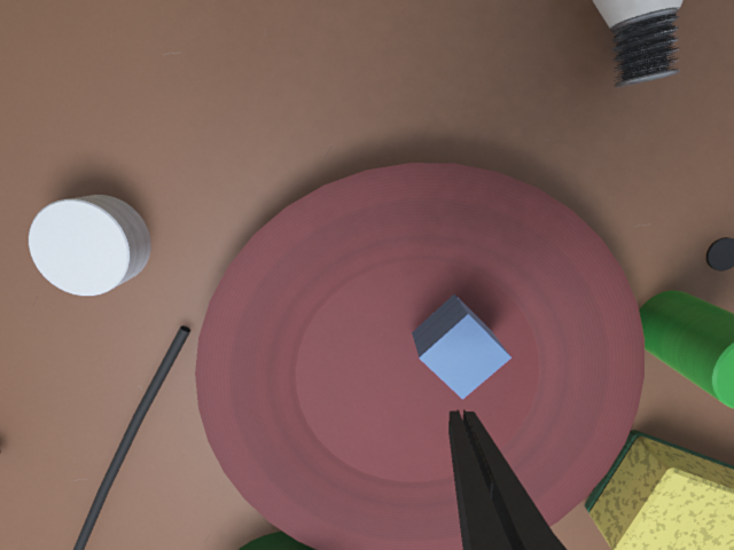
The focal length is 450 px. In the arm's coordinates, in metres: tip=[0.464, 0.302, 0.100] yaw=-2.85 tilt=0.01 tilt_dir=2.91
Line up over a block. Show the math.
Block: at (459, 347)
Spot straight below the gripper: (440, 365)
Error right in the image ≈ 0.009 m
Error up in the image ≈ 0.010 m
Image right, in the arm's axes = (cos(yaw), sin(yaw)) = (cos(-2.85), sin(-2.85)) = (-0.958, -0.287)
Image up, in the arm's axes = (-sin(yaw), cos(yaw)) = (0.287, -0.958)
Move = error right · image right + error up · image up = 0.009 · (-0.958, -0.287) + 0.010 · (0.287, -0.958) = (-0.006, -0.012) m
New position = tip + move = (0.464, 0.302) + (-0.006, -0.012) = (0.458, 0.290) m
Length of the move = √((-0.006)² + (-0.012)²) = 0.013 m
Already lined up (within 0.02 m)? 0.013 < 0.02, so yes
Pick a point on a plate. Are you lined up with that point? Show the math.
Plate: at (356, 380)
Spot straight below the gripper: (440, 365)
Error right in the image ≈ -0.042 m
Error up in the image ≈ -0.026 m
Image right, in the arm's axes = (cos(yaw), sin(yaw)) = (cos(-2.85), sin(-2.85)) = (-0.958, -0.287)
Image up, in the arm's axes = (-sin(yaw), cos(yaw)) = (0.287, -0.958)
Move = error right · image right + error up · image up = -0.042 · (-0.958, -0.287) + (-0.026) · (0.287, -0.958) = (0.033, 0.037) m
New position = tip + move = (0.464, 0.302) + (0.033, 0.037) = (0.497, 0.339) m
Length of the move = √(0.033² + 0.037²) = 0.050 m
Lined up (within 0.02 m)? 0.050 ≥ 0.02, so no
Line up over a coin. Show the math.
Coin: at (720, 254)
Spot straight below the gripper: (440, 365)
Error right in the image ≈ 0.160 m
Error up in the image ≈ 0.049 m
Image right, in the arm's axes = (cos(yaw), sin(yaw)) = (cos(-2.85), sin(-2.85)) = (-0.958, -0.287)
Image up, in the arm's axes = (-sin(yaw), cos(yaw)) = (0.287, -0.958)
Move = error right · image right + error up · image up = 0.160 · (-0.958, -0.287) + 0.049 · (0.287, -0.958) = (-0.139, -0.093) m
New position = tip + move = (0.464, 0.302) + (-0.139, -0.093) = (0.325, 0.209) m
Length of the move = √((-0.139)² + (-0.093)²) = 0.167 m
Already lined up (within 0.02 m)? 0.167 ≥ 0.02, so no
